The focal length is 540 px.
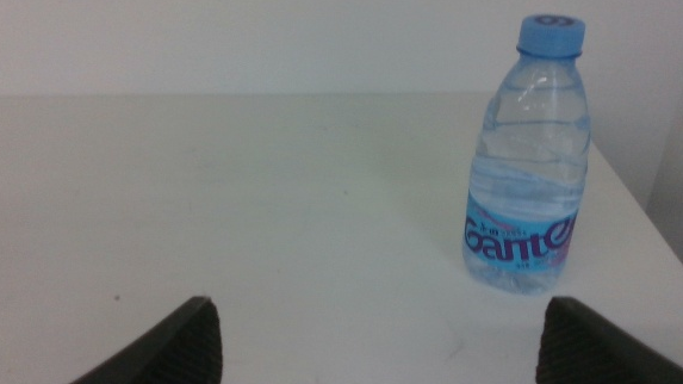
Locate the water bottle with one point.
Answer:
(527,171)

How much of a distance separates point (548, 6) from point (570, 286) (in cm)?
35.9

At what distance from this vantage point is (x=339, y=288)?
0.352 m

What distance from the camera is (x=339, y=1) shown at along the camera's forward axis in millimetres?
586

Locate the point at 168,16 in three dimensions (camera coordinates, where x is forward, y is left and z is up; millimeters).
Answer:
(599, 190, 194)

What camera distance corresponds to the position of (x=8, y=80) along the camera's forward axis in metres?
0.643

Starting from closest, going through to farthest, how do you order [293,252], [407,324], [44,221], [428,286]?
[407,324], [428,286], [293,252], [44,221]

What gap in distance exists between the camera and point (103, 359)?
308 mm

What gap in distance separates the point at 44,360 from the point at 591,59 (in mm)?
597

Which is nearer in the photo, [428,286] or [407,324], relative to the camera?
[407,324]

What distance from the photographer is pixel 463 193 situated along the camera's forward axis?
44.5 cm

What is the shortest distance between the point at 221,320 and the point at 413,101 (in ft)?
1.214

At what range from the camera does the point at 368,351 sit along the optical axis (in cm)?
30.9

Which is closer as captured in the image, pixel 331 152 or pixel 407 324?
pixel 407 324

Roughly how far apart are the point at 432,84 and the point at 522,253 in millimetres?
358

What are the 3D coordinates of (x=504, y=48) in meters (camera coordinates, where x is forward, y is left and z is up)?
(0.610, -0.186, 0.163)

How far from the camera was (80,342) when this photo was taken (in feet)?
1.046

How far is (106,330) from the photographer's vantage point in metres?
0.326
